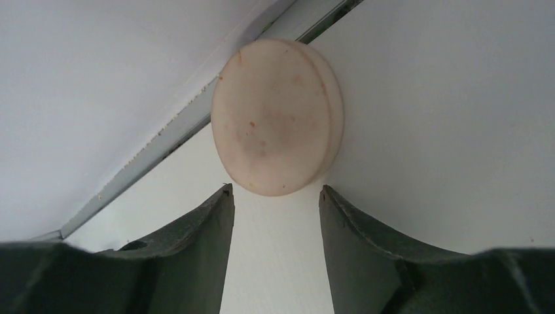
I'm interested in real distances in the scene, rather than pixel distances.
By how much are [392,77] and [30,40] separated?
166mm

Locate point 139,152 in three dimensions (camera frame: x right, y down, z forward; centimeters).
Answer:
(-15.2, -0.5, 30.4)

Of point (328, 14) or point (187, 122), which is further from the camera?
point (187, 122)

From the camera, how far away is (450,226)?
11.7cm

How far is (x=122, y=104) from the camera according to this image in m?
0.207

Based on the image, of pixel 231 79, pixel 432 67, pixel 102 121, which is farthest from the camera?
pixel 102 121

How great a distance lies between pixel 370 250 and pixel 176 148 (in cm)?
21.5

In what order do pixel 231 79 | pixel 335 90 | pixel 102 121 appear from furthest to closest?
1. pixel 102 121
2. pixel 231 79
3. pixel 335 90

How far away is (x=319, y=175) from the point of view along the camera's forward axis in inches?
5.76

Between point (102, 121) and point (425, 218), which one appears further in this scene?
point (102, 121)

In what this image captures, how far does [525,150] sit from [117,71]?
0.204m

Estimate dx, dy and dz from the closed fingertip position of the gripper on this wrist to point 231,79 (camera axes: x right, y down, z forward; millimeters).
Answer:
(-26, -61, 10)

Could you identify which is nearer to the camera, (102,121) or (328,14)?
(328,14)

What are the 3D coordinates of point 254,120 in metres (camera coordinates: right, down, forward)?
(-0.014, -0.020, 0.154)

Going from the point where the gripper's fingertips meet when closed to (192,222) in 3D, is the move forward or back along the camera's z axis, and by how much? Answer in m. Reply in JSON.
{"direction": "back", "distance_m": 0.056}

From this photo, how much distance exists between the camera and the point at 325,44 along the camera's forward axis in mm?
143

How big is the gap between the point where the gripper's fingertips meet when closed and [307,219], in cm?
2.9

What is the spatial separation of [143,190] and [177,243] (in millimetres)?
245

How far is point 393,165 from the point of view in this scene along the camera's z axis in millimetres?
129

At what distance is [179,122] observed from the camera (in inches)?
9.55

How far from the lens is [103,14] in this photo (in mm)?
127

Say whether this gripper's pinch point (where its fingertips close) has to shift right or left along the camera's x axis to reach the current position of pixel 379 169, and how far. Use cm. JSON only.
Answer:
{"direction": "right", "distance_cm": 4.8}

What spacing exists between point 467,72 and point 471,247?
0.069m

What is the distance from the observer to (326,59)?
14.2cm

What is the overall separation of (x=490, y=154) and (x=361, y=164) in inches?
2.03

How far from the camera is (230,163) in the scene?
0.170 m

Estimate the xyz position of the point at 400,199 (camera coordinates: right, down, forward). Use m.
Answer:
(0.055, 0.019, 0.128)
